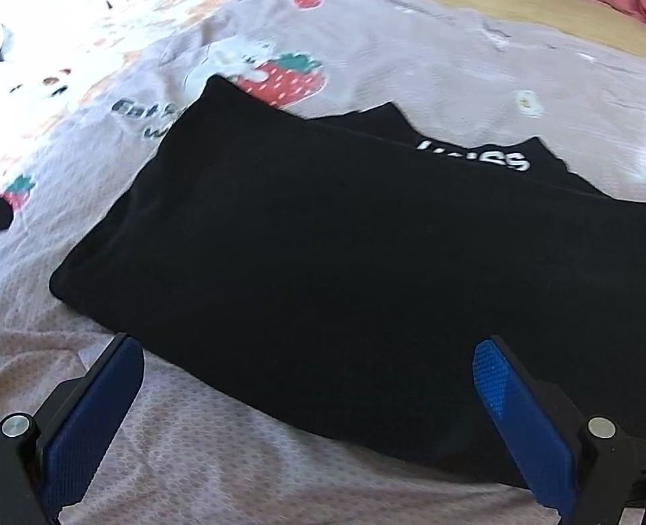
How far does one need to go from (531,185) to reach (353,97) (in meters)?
0.185

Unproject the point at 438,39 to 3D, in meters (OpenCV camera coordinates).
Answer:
(0.149, -0.277, 0.445)

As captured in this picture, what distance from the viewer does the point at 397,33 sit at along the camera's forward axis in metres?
0.453

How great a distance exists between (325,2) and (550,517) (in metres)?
0.656

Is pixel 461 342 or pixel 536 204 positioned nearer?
pixel 461 342

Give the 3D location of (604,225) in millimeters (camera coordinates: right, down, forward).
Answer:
(202, -22, 244)

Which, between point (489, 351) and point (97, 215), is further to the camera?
point (97, 215)

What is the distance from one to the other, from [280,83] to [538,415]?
0.390 metres

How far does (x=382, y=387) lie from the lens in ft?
0.612

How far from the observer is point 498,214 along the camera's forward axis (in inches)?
10.13

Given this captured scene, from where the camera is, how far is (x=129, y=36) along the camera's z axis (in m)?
0.544

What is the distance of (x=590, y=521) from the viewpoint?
44 millimetres

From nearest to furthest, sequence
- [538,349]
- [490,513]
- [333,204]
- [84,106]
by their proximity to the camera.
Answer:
[490,513]
[538,349]
[333,204]
[84,106]

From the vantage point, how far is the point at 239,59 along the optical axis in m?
0.423

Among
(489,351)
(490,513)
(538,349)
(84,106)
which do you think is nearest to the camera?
(489,351)

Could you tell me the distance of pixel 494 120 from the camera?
13.12 inches

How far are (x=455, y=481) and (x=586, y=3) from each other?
111.8 cm

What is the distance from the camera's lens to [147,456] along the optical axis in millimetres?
168

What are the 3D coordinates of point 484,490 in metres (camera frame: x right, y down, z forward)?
(0.073, 0.105, 0.155)

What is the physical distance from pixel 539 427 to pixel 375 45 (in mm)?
463

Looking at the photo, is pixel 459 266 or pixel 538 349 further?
pixel 459 266

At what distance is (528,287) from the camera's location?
22.0 centimetres

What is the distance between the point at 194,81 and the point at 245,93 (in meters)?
0.125
